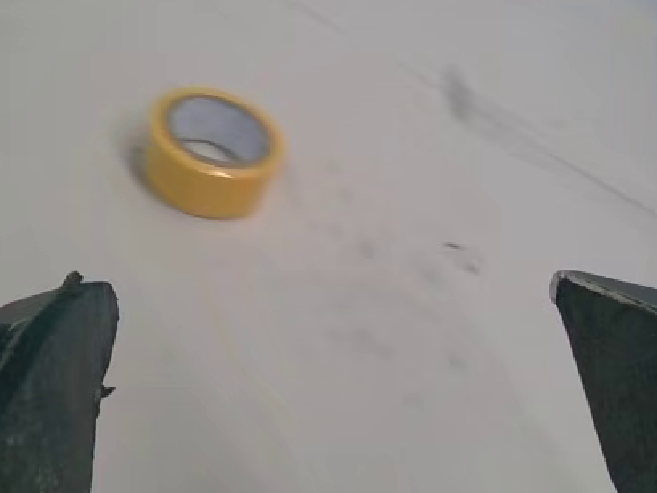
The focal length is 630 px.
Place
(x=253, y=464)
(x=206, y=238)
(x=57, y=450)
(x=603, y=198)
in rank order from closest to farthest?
(x=57, y=450)
(x=253, y=464)
(x=206, y=238)
(x=603, y=198)

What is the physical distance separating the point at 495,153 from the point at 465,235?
0.229 feet

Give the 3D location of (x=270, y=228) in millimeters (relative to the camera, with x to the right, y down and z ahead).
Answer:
(-19, -6, 203)

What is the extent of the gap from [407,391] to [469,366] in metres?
0.03

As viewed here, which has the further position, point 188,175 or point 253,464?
point 188,175

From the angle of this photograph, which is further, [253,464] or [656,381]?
[253,464]

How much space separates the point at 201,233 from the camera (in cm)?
18.9

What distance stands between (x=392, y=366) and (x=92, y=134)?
0.386ft

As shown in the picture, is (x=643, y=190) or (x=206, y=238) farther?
(x=643, y=190)

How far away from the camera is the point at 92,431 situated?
86mm

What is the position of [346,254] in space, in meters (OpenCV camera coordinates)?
(0.005, 0.003, 0.210)

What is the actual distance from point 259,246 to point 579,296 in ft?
0.38

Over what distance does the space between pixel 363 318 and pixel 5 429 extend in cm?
14.0

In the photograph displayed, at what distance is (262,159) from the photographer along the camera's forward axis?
0.20 metres

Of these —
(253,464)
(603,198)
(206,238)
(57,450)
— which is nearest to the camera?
(57,450)

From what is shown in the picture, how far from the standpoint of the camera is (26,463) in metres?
0.06

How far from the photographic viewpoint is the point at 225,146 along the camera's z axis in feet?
0.69

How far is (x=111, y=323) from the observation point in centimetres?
10.0

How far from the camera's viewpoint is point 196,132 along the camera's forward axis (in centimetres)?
20.7

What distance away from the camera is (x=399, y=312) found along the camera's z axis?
201 mm

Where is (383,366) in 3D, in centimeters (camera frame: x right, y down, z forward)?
(1.5, 3.4, 18.3)

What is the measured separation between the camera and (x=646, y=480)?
0.08 m
